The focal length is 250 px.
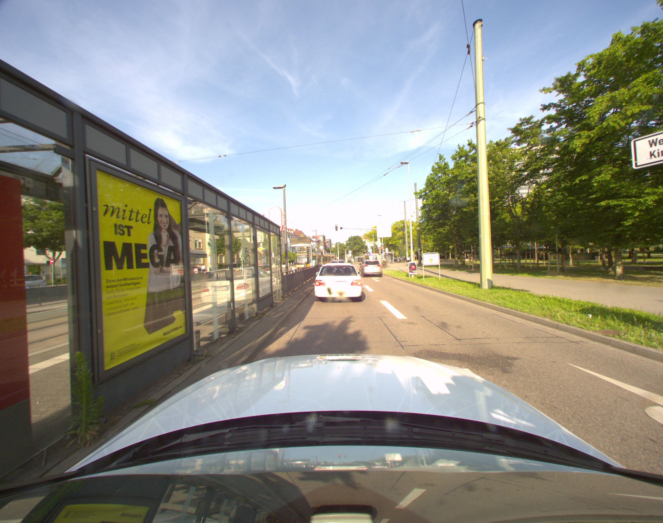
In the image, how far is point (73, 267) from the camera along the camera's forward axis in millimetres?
1964

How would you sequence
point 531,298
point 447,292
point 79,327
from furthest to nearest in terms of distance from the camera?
point 447,292, point 531,298, point 79,327

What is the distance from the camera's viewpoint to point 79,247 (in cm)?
202

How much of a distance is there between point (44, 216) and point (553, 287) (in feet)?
152

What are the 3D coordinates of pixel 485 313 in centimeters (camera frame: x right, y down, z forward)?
(411, 146, 681)

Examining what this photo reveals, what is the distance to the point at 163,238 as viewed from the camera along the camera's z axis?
298 cm

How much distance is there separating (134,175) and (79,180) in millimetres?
633

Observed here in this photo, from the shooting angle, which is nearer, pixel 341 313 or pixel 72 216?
pixel 72 216

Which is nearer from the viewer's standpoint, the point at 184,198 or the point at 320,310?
the point at 184,198

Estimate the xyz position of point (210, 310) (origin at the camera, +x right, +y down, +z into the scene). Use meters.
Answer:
(-2.46, 0.98, 4.88)

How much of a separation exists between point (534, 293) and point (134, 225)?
10.9m

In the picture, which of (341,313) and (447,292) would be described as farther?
(447,292)

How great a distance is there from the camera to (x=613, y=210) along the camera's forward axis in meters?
10.5

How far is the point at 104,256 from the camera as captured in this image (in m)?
2.15

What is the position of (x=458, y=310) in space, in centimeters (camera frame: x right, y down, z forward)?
(363, 149, 737)

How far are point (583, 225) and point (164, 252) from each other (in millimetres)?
16088

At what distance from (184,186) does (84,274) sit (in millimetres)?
1721

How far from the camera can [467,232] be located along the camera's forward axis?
20285 mm

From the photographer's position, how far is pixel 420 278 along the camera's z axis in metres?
16.8

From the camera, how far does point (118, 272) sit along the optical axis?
2326mm

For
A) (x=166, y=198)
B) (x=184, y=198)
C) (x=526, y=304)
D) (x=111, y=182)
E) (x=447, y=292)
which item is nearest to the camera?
(x=111, y=182)

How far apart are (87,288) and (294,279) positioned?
948 centimetres

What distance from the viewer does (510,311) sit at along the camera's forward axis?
6769 mm
